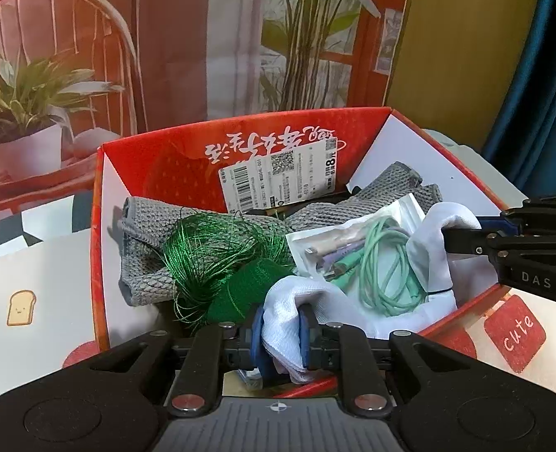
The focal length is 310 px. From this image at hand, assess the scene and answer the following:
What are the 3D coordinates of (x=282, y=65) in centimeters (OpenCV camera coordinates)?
(0.8, -29.1, 51.0)

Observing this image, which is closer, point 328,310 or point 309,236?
point 328,310

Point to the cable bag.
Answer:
(368,248)

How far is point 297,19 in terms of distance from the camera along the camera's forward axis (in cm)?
44.9

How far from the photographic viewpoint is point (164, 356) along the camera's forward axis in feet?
0.265

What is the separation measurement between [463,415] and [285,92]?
0.587 metres

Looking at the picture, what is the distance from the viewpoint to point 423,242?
20.5cm

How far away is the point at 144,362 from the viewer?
72mm

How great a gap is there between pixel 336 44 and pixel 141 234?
0.520 metres

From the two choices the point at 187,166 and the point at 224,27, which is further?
the point at 224,27

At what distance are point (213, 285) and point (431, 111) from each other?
0.684 metres

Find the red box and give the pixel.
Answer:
[169,157]

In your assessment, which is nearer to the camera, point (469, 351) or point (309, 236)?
point (309, 236)

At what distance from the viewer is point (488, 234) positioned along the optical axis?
17.6 centimetres

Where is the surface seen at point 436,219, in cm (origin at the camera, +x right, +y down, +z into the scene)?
(11.5, -0.6, 20.3)

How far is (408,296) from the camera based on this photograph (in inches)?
7.86

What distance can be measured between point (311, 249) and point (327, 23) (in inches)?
18.62

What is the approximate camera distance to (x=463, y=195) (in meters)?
0.252

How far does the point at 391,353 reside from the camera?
86mm
